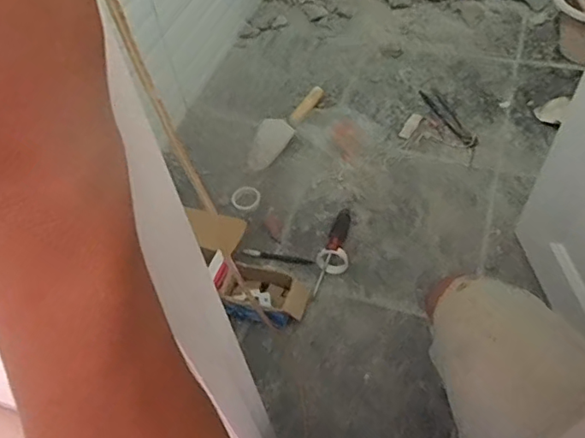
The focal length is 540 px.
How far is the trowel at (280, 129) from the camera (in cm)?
128.7
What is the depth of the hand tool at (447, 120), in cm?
127.7
